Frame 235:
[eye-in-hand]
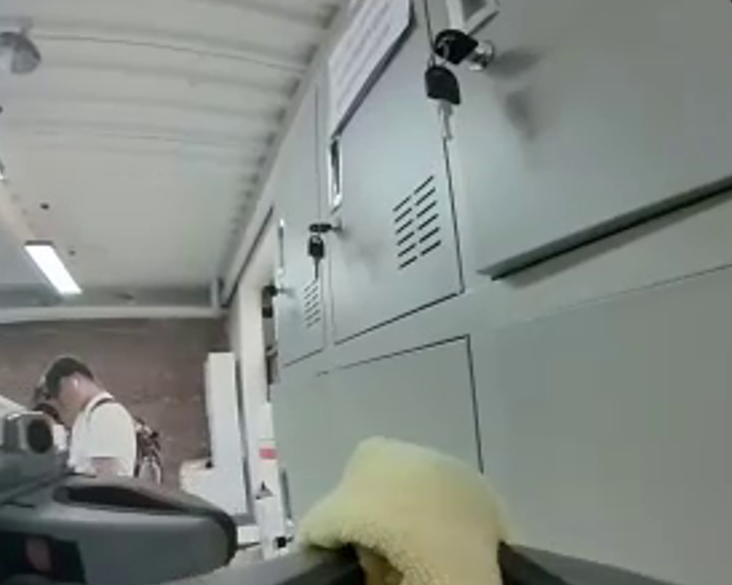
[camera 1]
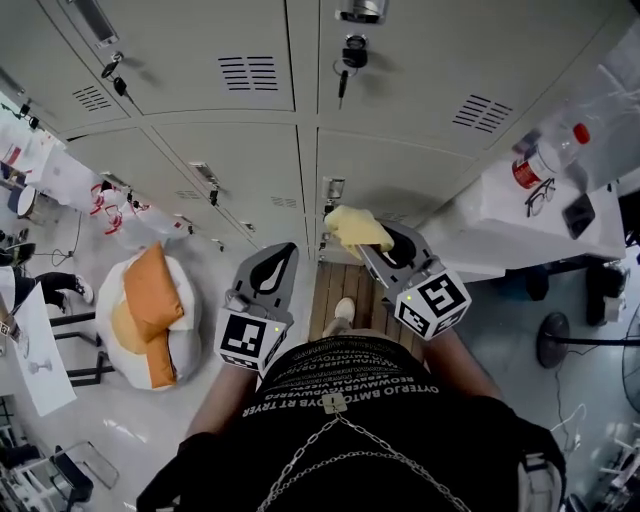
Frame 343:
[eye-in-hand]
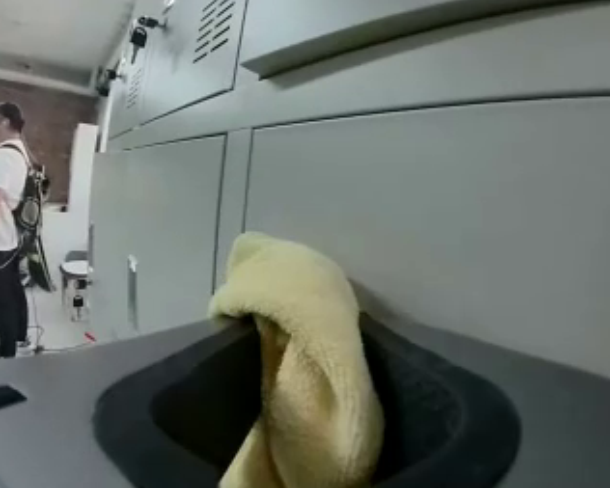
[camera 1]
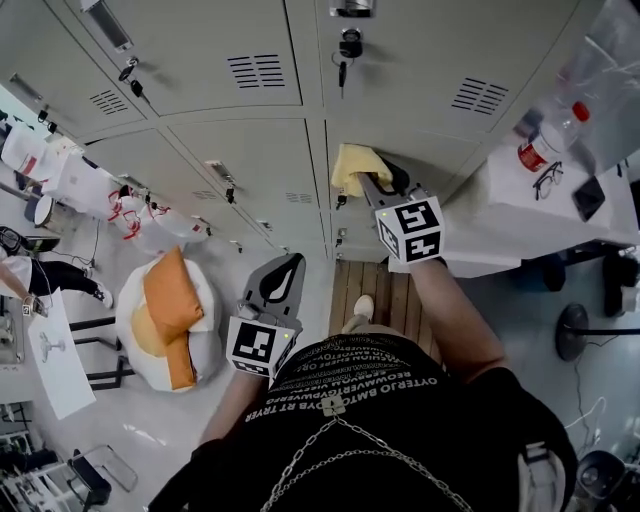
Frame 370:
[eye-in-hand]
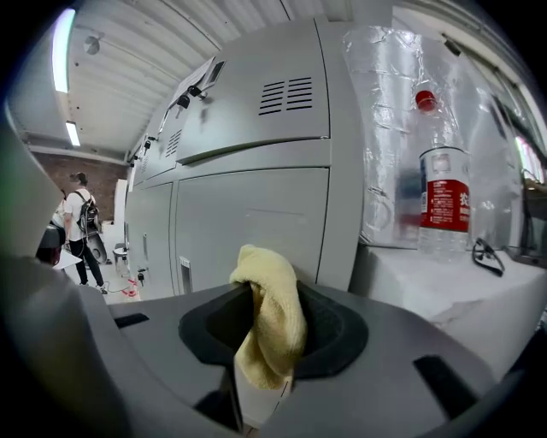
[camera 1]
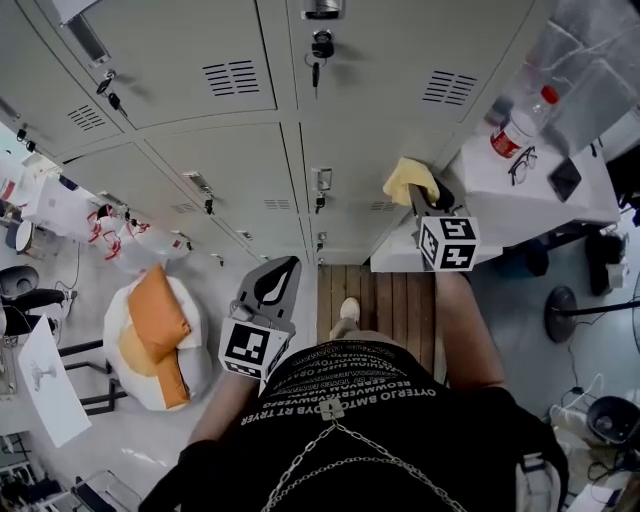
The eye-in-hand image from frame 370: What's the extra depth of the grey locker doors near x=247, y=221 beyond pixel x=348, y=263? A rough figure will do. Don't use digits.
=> Forty-two millimetres
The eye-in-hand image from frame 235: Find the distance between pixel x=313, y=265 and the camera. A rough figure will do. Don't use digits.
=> Five hundred ninety-six millimetres
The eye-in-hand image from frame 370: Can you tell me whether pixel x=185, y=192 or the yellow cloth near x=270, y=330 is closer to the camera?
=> The yellow cloth near x=270, y=330
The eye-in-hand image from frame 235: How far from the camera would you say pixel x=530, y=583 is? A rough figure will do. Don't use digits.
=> Sixty-eight millimetres
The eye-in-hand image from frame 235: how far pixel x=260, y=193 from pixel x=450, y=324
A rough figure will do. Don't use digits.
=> Two thousand eight hundred twenty-nine millimetres
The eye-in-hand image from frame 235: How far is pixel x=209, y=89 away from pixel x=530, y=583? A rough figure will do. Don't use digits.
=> Two thousand four hundred sixty-one millimetres
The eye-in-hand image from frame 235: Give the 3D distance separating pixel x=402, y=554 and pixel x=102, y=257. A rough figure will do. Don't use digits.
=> Four thousand seven hundred seventy-seven millimetres
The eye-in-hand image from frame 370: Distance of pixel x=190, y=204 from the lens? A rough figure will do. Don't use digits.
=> One hundred ninety-six millimetres
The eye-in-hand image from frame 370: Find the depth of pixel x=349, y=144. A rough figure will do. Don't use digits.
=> One hundred three millimetres
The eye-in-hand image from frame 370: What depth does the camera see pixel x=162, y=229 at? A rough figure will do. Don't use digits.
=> Two hundred forty-nine millimetres
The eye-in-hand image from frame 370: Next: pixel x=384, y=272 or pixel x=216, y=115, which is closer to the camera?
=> Pixel x=384, y=272
